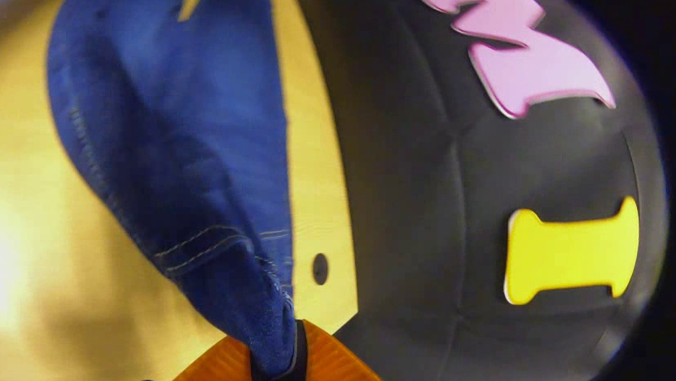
Which is closest to the camera between the surface at [441, 170] and the surface at [368, 265]?
Answer: the surface at [441, 170]
Which is closest to the camera between the surface at [65, 254] and the surface at [438, 347]?
Answer: the surface at [65, 254]
Which is closest to the camera between the surface at [99, 247] and the surface at [365, 340]?
Answer: the surface at [99, 247]
What is the depth value of the surface at [382, 278]?
Answer: 50.9 centimetres
How far do you reckon the surface at [365, 340] is from the surface at [99, 247]?
Answer: 57.9 centimetres
What distance separates the surface at [441, 170] from the surface at [438, 347]?
Answer: 38.2 centimetres
how far apart the surface at [368, 265] and the surface at [65, 254]
Answer: 51.5 centimetres
